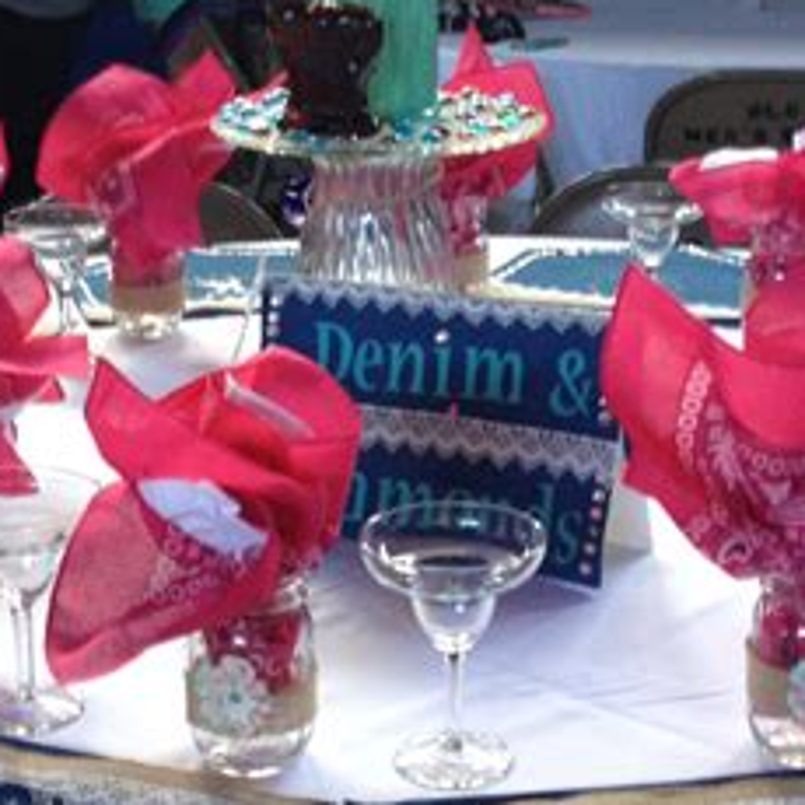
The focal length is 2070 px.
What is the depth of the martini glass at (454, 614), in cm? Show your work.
Edge pixels: (446, 498), (446, 794)
True span ≈ 17.1 cm
Span in pixels = 794 - 498 = 296 px
Distance = focal length · true span / span in pixels = 2070 · 17.1 / 296 = 119.6 cm
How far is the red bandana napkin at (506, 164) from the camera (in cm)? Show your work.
Edge pixels: (473, 24), (469, 252)
True span ≈ 22.0 cm
Span in pixels = √((473 - 469)² + (252 - 24)²) = 228 px
Distance = focal length · true span / span in pixels = 2070 · 22.0 / 228 = 199.7 cm
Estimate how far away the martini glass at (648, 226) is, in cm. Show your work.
Edge pixels: (617, 186), (658, 274)
True span ≈ 9.4 cm
Span in pixels = √((658 - 617)² + (274 - 186)²) = 97 px
Distance = focal length · true span / span in pixels = 2070 · 9.4 / 97 = 200.6 cm
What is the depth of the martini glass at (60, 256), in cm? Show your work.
Edge pixels: (16, 207), (85, 332)
True span ≈ 13.3 cm
Span in pixels = √((85 - 16)² + (332 - 207)²) = 143 px
Distance = focal length · true span / span in pixels = 2070 · 13.3 / 143 = 192.5 cm
